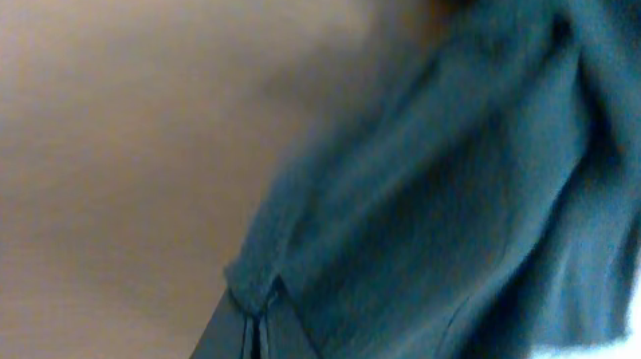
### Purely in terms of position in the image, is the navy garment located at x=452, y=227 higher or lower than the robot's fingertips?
higher

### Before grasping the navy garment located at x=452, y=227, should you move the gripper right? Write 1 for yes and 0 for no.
1

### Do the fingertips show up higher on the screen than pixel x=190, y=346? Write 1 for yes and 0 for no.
1

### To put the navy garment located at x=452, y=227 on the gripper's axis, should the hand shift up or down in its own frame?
down

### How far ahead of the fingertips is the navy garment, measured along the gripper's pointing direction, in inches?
4.6 in

